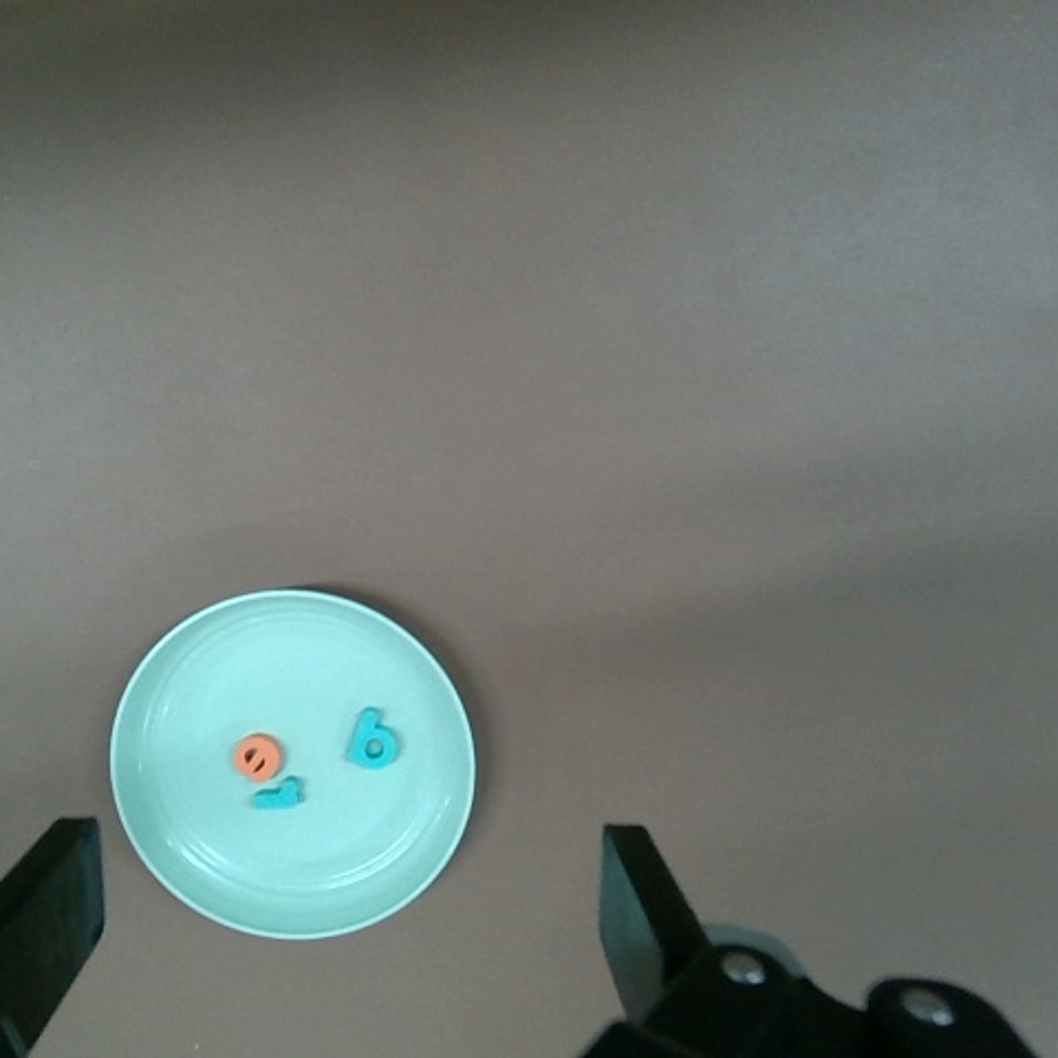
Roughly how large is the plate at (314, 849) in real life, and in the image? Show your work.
True size ≈ 19.9 cm
Edge pixels: (111, 764), (474, 764)
Apparent size = 474 − 111 = 363 px
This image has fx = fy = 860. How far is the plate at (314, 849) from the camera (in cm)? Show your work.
Distance = focal length × true size / apparent size = 860 × 19.9 / 363 = 47.1 cm
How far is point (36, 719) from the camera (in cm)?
49.0
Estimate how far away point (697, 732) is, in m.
0.48
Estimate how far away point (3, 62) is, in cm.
44.4
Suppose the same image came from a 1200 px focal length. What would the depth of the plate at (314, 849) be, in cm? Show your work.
Distance = focal length × true size / apparent size = 1200 × 19.9 / 363 = 65.8 cm
